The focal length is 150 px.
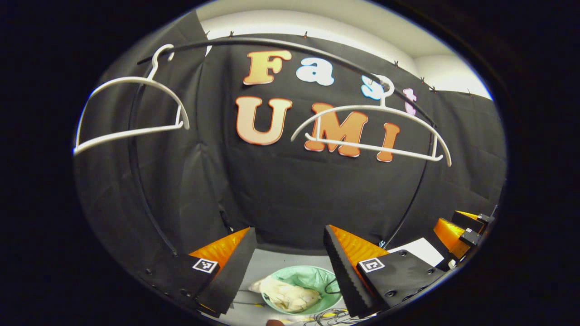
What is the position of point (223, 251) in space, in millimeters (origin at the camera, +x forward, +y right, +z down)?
(89, -55, 81)

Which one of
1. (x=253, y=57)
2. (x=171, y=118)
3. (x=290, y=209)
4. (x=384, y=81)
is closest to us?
(x=384, y=81)

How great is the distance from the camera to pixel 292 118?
833mm

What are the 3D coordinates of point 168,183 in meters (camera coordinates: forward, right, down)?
(0.592, -0.681, 0.115)

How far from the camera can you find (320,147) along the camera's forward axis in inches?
35.14

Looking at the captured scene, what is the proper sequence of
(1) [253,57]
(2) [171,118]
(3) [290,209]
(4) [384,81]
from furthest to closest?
(3) [290,209] → (1) [253,57] → (2) [171,118] → (4) [384,81]

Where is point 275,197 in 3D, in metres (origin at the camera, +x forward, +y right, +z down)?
(1.010, -0.102, 0.261)

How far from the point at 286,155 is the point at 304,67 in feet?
2.246

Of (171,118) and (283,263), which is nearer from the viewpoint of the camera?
(171,118)

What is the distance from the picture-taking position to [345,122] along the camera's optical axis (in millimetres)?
837

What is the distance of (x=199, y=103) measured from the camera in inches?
28.54

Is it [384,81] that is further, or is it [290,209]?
[290,209]

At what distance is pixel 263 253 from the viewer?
1178 millimetres

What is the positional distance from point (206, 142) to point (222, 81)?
0.493 meters

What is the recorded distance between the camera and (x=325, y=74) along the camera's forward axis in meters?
0.753

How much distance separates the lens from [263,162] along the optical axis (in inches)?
36.45

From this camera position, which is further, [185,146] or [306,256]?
[306,256]

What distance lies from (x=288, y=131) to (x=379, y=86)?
796 millimetres

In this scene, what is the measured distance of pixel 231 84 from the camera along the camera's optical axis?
744mm

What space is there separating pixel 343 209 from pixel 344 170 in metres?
0.378

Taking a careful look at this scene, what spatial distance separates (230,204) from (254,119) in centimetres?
76.4

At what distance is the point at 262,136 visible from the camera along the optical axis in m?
0.848

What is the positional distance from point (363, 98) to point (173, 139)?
3.969 ft
